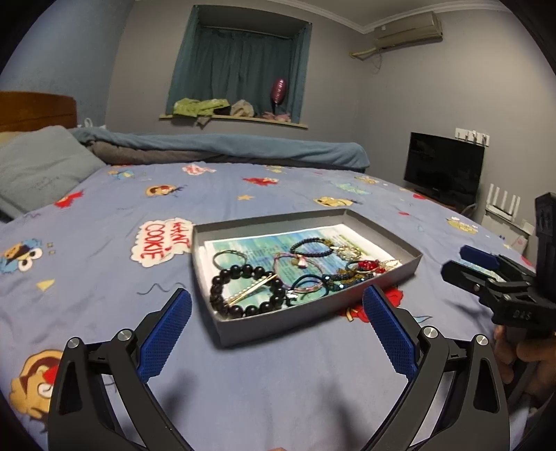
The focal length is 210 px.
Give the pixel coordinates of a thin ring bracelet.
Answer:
[228, 258]

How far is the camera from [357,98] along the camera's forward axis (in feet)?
7.273

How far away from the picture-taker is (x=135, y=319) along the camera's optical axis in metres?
0.161

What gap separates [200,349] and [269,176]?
746mm

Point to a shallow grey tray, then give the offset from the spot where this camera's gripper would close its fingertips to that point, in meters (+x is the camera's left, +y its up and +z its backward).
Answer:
[301, 315], offset (-0.021, -0.042, -0.050)

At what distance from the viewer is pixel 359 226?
38.7 cm

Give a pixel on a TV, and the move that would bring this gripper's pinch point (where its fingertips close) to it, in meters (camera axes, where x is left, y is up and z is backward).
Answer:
[443, 169], offset (-1.232, 0.482, -1.077)

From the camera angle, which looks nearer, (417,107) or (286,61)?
(417,107)

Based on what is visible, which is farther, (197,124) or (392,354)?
(197,124)

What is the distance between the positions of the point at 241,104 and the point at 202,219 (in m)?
2.261

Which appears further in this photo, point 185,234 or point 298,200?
point 298,200

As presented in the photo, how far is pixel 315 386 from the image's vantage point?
0.129m

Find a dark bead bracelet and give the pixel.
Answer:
(310, 246)

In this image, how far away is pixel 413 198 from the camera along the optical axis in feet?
2.503

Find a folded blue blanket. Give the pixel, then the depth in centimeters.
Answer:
(222, 150), 102.6 centimeters

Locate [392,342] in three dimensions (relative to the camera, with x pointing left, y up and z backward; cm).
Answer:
(-4.9, -4.8, -7.3)

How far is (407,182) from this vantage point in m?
1.699

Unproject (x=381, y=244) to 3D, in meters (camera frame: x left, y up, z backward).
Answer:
(-0.177, -0.025, -0.339)

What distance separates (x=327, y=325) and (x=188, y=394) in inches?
5.52

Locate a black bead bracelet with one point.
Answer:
(247,270)

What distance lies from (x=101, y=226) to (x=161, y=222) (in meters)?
0.127

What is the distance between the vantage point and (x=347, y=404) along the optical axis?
112 millimetres

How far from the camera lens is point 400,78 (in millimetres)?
1551
